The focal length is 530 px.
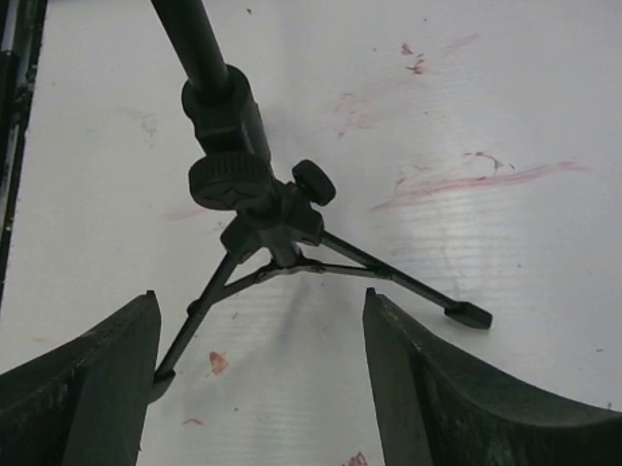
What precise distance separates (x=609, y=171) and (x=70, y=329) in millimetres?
323

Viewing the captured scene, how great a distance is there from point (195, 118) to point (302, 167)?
9.2cm

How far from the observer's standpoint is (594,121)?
0.289m

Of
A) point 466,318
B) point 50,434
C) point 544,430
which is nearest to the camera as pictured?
point 544,430

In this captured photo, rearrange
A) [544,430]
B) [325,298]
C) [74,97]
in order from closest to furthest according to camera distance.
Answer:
1. [544,430]
2. [325,298]
3. [74,97]

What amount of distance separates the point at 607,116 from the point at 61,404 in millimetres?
300

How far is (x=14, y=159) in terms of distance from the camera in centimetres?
38.9

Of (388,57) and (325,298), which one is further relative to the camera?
(388,57)

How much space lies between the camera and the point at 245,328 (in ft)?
0.979

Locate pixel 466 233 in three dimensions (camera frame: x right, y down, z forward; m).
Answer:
(0.083, 0.000, 0.287)

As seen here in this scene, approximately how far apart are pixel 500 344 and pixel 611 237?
78mm

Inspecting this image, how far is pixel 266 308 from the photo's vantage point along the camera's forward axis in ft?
0.981

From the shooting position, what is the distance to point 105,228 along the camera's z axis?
340 mm

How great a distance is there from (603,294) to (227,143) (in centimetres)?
21.2

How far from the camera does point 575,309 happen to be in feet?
0.864

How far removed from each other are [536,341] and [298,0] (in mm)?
261

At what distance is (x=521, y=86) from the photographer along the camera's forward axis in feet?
1.000

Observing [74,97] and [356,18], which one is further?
[74,97]

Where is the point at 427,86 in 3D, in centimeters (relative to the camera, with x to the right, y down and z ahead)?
(6.9, -8.7, 31.8)

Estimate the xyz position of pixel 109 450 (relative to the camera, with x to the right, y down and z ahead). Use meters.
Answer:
(-0.041, 0.044, 0.104)

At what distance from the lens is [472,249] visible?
28.3 centimetres

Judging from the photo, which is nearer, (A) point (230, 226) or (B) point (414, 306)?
(A) point (230, 226)

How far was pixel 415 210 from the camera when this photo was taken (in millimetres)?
297
